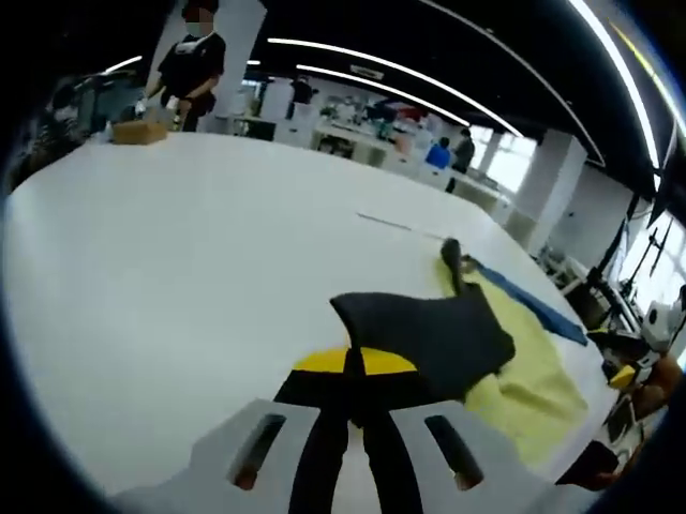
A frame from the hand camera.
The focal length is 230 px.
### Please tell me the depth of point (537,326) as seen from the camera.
Its depth is about 0.32 metres.

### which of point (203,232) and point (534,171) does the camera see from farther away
Looks like point (534,171).

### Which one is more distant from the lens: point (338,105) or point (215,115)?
Point (338,105) is more distant.

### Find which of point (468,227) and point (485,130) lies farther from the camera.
Point (485,130).

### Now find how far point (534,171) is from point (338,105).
Estimated: 4.75 metres.

